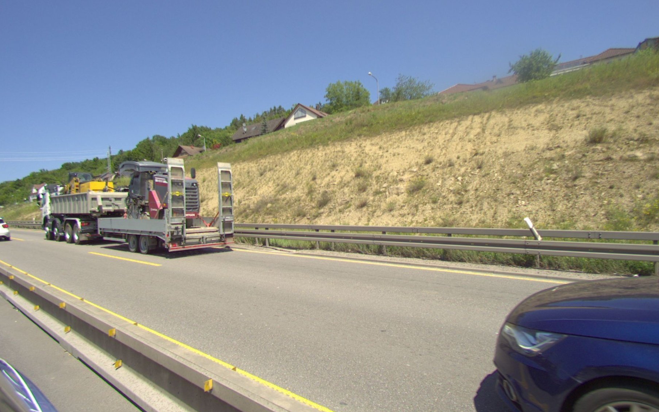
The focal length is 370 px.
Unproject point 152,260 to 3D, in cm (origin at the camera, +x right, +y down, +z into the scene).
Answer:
(-559, 168, 1133)

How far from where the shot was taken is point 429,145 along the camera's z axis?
2030 centimetres

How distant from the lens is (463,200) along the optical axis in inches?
576

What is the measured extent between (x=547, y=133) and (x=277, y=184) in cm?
1567

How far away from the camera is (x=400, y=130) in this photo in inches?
952

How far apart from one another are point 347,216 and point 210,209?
6967mm

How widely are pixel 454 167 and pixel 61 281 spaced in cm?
1551

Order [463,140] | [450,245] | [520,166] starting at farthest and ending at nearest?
[463,140] > [520,166] > [450,245]

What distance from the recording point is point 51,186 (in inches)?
800

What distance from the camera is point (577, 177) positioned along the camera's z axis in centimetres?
1315

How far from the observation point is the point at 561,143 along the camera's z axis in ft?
51.0

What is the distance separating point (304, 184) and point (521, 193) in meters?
12.8

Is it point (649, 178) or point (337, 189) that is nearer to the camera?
point (649, 178)

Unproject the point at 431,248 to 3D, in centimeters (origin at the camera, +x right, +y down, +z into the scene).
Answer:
(275, 113, 1002)

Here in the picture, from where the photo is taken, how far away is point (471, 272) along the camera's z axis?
825 centimetres

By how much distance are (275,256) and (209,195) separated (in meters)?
3.28

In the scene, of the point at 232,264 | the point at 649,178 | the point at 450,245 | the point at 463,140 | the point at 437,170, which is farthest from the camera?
the point at 463,140

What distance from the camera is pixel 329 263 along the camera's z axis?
9.97m

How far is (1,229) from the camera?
19.9 metres

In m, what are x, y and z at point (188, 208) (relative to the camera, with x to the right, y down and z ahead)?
(-4.75, 0.07, 12.11)

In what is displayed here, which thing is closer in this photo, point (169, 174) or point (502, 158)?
point (169, 174)

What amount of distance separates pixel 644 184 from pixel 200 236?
13.7m

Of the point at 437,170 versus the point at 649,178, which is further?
the point at 437,170
